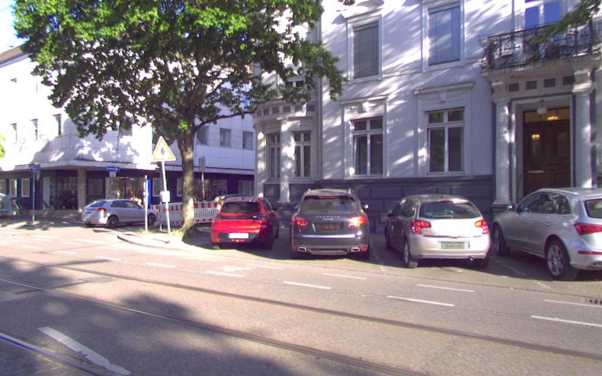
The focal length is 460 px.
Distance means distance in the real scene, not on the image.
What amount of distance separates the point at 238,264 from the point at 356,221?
3311 mm

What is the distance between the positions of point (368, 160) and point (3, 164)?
23281 millimetres

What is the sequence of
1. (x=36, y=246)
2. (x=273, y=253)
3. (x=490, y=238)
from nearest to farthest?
1. (x=490, y=238)
2. (x=273, y=253)
3. (x=36, y=246)

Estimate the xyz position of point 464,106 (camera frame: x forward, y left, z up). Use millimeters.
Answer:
(15493, -5301, 2588)

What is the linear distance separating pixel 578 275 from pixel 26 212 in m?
33.0

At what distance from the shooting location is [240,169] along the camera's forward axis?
38.0 m

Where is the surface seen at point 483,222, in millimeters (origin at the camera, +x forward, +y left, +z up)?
(9747, -3697, -687)

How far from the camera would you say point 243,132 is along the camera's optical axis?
38290 millimetres

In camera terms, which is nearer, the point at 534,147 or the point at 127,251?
the point at 127,251

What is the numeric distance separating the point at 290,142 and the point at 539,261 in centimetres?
1163

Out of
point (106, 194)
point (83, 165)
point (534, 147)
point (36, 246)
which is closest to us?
point (36, 246)

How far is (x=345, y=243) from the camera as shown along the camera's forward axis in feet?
34.9

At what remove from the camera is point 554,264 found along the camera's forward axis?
30.1 ft

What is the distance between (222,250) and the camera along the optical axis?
41.3 ft

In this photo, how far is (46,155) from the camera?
97.2 ft

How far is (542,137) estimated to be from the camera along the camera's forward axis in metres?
16.1

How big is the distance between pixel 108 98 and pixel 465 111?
1359cm

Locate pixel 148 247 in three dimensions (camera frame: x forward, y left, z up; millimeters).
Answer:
(14725, 4996, -1877)

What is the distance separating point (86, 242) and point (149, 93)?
20.3 ft

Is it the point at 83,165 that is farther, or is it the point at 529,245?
the point at 83,165

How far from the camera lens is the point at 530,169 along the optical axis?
16.3 metres

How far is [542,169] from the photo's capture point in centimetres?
1608

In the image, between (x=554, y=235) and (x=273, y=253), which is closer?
(x=554, y=235)
